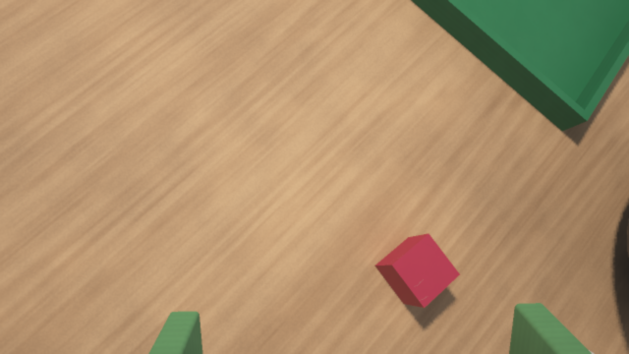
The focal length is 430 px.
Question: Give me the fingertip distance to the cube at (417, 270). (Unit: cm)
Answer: ~5.7 cm.

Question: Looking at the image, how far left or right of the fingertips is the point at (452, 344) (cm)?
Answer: 4.9 cm to the right.

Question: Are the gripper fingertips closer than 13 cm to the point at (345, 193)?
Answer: Yes.

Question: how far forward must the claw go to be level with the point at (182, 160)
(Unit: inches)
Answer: ~2.9 in.

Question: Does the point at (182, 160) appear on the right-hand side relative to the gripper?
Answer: No.

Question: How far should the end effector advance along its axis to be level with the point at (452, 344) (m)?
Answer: ~0.056 m.

